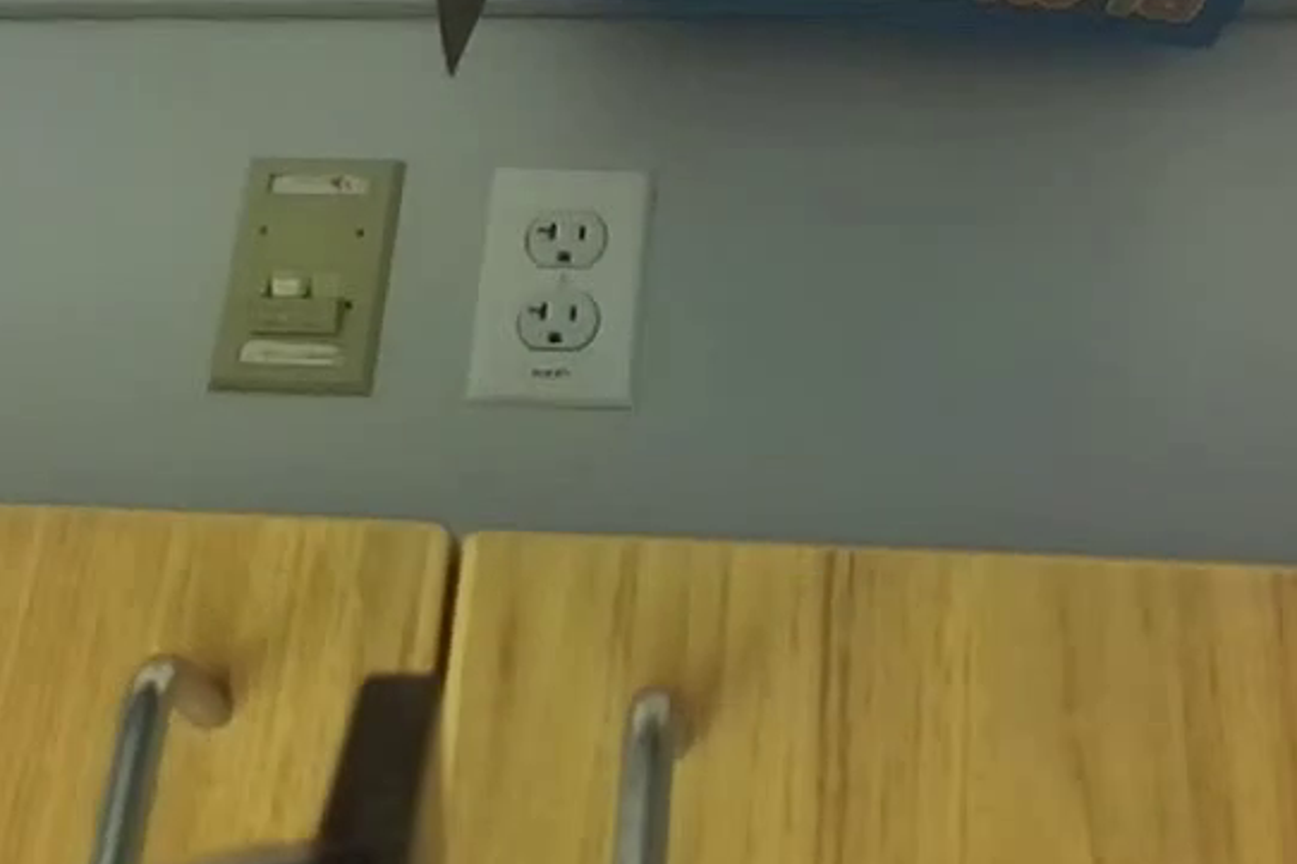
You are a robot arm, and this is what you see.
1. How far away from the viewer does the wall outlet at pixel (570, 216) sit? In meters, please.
0.748
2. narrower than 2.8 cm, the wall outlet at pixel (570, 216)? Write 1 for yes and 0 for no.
0
